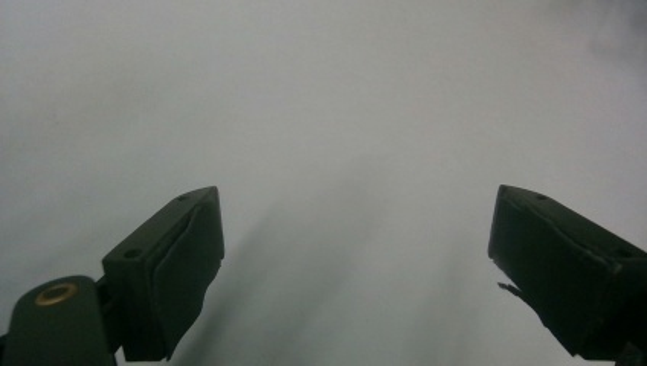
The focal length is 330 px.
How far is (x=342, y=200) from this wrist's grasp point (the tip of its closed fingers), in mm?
35

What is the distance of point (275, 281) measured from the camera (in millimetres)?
129

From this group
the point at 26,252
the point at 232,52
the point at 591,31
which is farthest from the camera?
the point at 591,31

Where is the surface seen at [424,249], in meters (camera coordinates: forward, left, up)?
(0.148, -0.045, -0.030)

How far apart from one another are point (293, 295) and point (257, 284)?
1.5 cm

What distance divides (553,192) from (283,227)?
14.7cm

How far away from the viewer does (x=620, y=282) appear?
0.199 ft

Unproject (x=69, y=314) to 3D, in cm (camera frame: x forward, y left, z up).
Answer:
(5.5, 4.3, -2.2)

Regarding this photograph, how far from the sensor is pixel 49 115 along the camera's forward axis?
134 millimetres

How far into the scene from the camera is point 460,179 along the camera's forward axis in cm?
16.7

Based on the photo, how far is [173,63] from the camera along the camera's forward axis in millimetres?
157

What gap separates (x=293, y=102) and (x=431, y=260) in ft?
0.321

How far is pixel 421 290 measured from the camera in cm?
14.0

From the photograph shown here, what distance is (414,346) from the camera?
0.428 feet

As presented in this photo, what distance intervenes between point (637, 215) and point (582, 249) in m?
0.172

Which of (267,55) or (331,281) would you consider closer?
(331,281)

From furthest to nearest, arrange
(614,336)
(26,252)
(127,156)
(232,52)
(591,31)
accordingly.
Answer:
(591,31)
(232,52)
(127,156)
(26,252)
(614,336)

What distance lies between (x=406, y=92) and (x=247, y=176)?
100 millimetres

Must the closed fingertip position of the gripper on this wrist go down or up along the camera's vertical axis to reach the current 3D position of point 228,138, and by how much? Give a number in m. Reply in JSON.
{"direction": "up", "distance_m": 0.028}

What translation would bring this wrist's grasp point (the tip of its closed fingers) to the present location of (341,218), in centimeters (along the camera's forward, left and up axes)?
(3.1, 0.2, -0.8)

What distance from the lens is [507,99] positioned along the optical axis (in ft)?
0.652

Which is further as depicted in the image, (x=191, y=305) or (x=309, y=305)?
(x=309, y=305)

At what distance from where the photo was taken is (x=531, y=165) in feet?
0.598

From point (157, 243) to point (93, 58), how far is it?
127 mm

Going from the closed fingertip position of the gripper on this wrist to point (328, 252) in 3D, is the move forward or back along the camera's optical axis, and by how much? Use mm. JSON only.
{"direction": "forward", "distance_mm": 24}

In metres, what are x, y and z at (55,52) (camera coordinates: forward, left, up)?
(0.145, 0.119, 0.058)

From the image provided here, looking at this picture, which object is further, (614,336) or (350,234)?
(350,234)
